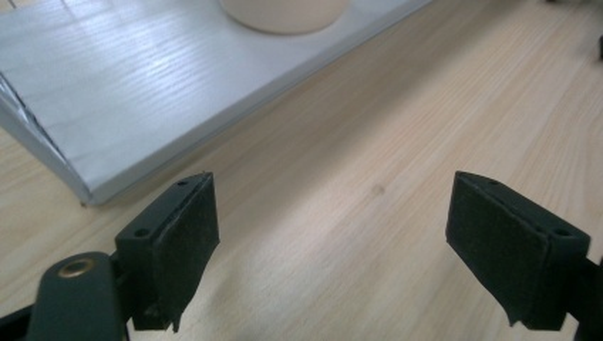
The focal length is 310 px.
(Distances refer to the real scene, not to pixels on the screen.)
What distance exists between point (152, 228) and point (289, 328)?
0.068 m

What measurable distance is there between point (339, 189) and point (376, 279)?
0.139ft

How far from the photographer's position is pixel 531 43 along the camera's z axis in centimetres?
22.4

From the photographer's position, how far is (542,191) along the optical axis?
14.9cm

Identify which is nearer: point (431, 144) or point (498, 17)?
point (431, 144)

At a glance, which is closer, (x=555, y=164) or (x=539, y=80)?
(x=555, y=164)

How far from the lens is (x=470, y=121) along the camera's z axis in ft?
0.568

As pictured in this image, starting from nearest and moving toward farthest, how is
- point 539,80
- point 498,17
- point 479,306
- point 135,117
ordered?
point 479,306 < point 135,117 < point 539,80 < point 498,17

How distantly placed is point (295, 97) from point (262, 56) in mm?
29

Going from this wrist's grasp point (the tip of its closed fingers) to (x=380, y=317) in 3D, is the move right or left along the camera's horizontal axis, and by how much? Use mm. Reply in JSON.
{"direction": "right", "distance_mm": 19}

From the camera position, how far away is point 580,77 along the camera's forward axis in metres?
0.203

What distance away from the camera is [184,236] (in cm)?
7.6

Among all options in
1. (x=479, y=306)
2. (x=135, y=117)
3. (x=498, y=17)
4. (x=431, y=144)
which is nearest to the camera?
(x=479, y=306)

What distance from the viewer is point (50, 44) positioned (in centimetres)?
16.8

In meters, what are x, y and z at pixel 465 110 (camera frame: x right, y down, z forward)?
(0.095, -0.035, 0.179)

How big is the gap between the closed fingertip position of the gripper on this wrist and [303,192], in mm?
29

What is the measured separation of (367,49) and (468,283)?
0.506 ft

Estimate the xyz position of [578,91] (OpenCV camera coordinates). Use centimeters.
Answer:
(17.5, -5.0, 19.4)

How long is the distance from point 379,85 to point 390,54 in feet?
0.113

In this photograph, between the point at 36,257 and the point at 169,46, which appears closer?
the point at 36,257

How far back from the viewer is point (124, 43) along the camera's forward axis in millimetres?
171

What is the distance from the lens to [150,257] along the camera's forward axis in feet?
0.205

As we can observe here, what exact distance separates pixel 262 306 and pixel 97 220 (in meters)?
0.078

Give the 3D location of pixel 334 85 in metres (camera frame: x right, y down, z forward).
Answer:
(0.020, -0.051, 0.184)

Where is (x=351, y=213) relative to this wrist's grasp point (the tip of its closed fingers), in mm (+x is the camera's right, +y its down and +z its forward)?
(13, 12, 23)

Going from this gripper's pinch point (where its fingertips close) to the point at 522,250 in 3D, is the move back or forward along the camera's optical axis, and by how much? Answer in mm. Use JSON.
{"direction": "back", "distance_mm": 47}

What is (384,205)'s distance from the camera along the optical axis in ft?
0.459
